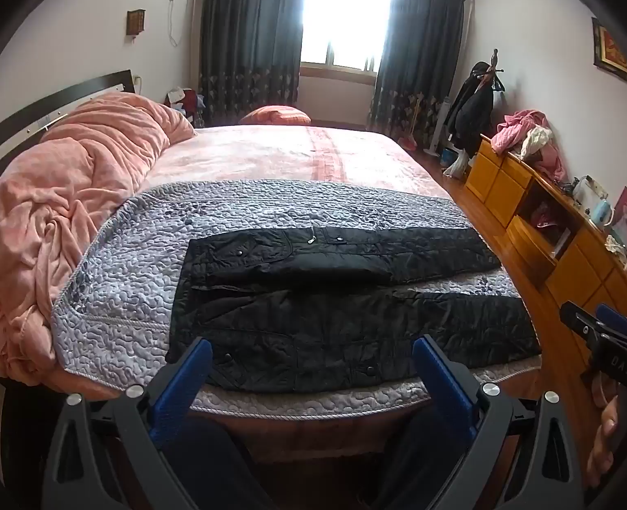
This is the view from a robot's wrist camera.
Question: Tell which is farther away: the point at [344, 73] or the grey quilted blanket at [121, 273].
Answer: the point at [344, 73]

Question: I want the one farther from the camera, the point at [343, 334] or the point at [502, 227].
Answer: the point at [502, 227]

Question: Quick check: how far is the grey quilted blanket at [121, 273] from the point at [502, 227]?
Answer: 105.6 in

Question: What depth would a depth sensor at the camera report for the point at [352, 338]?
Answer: 17.5 in

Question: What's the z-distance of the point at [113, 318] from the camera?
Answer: 16.3 in

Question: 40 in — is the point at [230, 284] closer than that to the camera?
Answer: yes

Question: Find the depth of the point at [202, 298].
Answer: 17.6 in

